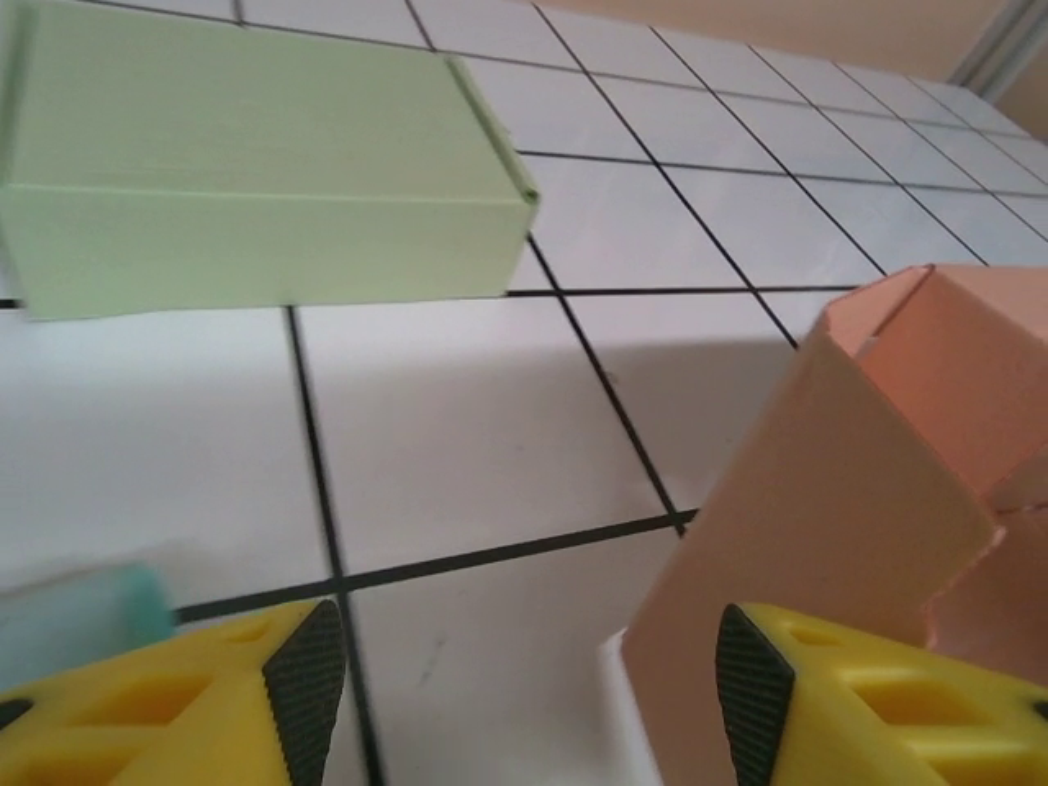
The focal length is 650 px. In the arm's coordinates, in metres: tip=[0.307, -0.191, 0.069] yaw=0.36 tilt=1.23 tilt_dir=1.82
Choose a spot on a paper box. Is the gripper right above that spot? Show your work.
Paper box: at (878, 506)
Going straight down, the gripper lands at: (442, 749)
Offset right in the picture ≈ 0.044 m
Offset up in the picture ≈ 0.012 m
Picture right, in the arm's axes = (cos(yaw), sin(yaw)) = (cos(0.36), sin(0.36)) = (0.936, 0.352)
Picture up, in the arm's axes = (-sin(yaw), cos(yaw)) = (-0.352, 0.936)
Move = offset right × picture right + offset up × picture up = 0.044 × (0.936, 0.352) + 0.012 × (-0.352, 0.936) = (0.037, 0.027) m
Goal = tip + move = (0.307, -0.191) + (0.037, 0.027) = (0.344, -0.164) m
Length of the move = √(0.037² + 0.027²) = 0.046 m
Lined up (within 0.02 m)? 0.046 ≥ 0.02, so no
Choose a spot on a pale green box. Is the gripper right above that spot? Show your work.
Pale green box: at (198, 164)
Going straight down, the gripper lands at: (442, 749)
Offset right in the picture ≈ -0.089 m
Offset up in the picture ≈ 0.130 m
Picture right, in the arm's axes = (cos(yaw), sin(yaw)) = (cos(0.36), sin(0.36)) = (0.936, 0.352)
Picture up, in the arm's axes = (-sin(yaw), cos(yaw)) = (-0.352, 0.936)
Move = offset right × picture right + offset up × picture up = -0.089 × (0.936, 0.352) + 0.130 × (-0.352, 0.936) = (-0.129, 0.090) m
Goal = tip + move = (0.307, -0.191) + (-0.129, 0.090) = (0.178, -0.101) m
Length of the move = √((-0.129)² + 0.090²) = 0.157 m
Lined up (within 0.02 m)? 0.157 ≥ 0.02, so no
